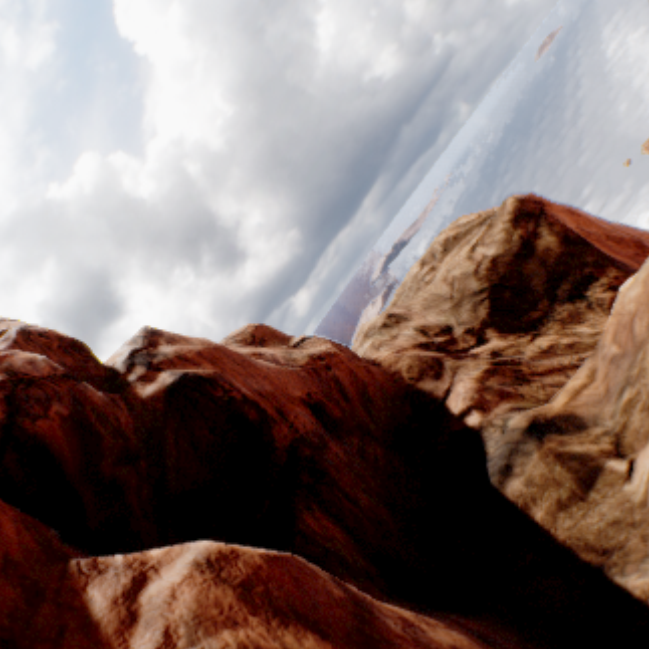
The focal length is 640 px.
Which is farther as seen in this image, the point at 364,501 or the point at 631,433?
the point at 364,501

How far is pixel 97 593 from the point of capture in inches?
201

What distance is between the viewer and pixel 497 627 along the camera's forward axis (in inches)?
312

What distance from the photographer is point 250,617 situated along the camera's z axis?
4700 millimetres

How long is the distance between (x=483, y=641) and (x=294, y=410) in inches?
235

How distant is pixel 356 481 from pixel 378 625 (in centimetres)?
595

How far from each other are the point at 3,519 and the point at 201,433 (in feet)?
13.7

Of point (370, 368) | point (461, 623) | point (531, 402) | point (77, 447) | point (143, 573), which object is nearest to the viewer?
point (143, 573)

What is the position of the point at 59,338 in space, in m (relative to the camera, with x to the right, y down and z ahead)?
(-4.99, 0.29, 11.58)

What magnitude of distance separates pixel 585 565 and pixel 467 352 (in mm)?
8660

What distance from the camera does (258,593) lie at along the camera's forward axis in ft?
16.5

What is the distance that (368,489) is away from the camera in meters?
11.6

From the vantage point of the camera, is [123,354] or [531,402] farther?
[531,402]

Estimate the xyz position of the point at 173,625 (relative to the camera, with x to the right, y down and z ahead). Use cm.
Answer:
(-114, 228, 460)

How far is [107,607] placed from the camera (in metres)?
4.91

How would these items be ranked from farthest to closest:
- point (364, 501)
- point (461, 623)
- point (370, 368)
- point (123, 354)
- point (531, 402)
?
point (370, 368)
point (531, 402)
point (123, 354)
point (364, 501)
point (461, 623)

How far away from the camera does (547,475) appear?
382 inches

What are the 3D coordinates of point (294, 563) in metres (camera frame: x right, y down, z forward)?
(-0.29, 2.15, 5.58)

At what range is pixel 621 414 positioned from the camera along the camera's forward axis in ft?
32.0

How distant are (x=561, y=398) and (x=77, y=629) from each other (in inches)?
356

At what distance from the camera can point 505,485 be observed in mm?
10379

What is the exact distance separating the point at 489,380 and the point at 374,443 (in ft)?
8.89

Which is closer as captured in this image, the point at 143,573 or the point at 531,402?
the point at 143,573
